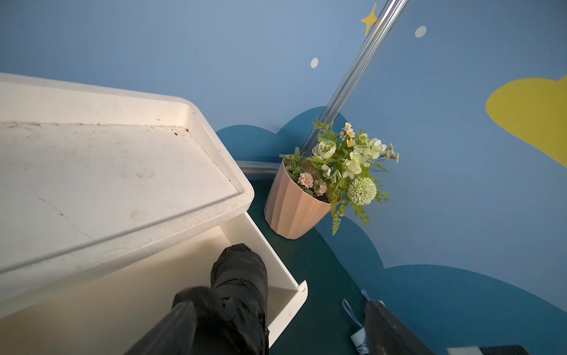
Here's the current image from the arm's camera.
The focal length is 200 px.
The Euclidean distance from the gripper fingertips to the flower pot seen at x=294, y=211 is 416mm.
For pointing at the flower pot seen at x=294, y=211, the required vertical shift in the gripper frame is down.
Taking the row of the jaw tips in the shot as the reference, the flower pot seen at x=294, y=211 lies above it.
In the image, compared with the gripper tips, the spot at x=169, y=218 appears higher.
